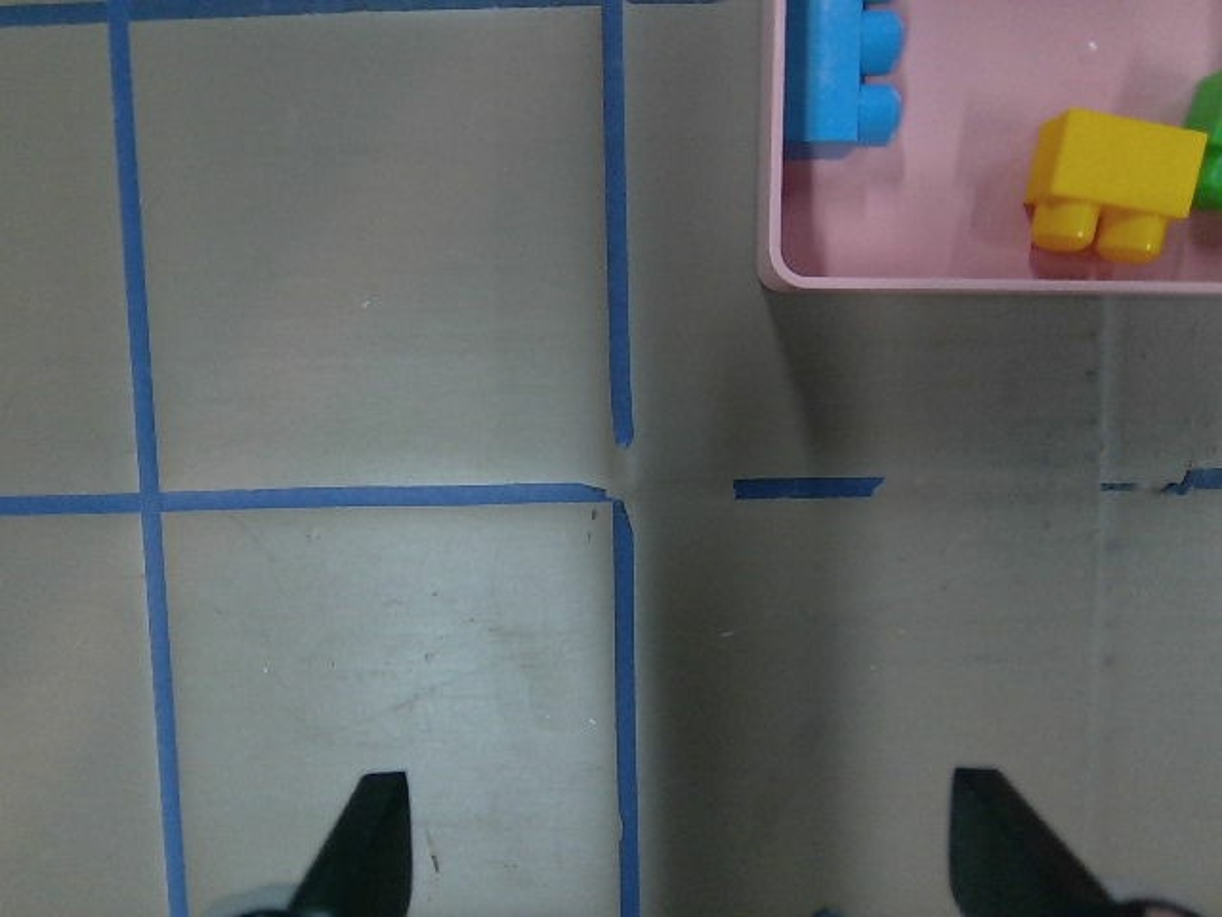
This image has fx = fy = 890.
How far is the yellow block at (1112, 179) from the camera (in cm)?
38.0
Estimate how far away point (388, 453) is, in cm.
44.7
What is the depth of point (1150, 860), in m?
0.458
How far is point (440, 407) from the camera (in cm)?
44.5
